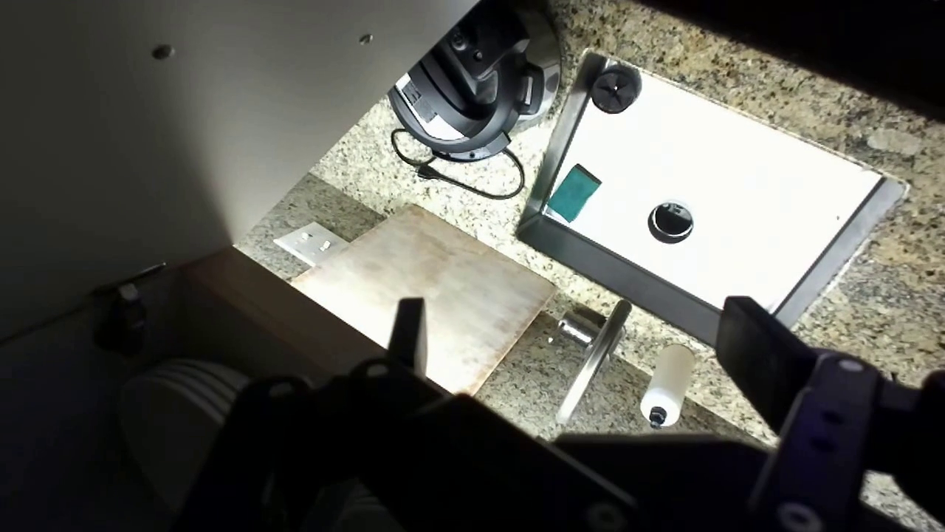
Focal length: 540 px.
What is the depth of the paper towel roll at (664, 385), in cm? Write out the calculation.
True size ~ 6.1 cm
Edge pixels: (650, 381), (685, 391)
Size in the image = sqrt((685 - 650)**2 + (391 - 381)**2) = 36 px
Depth = focal length * true size / size in the image = 540 * 6.1 / 36 = 91.5 cm
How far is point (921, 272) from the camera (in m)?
0.828
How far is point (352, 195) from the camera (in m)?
1.320
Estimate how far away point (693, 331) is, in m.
1.070
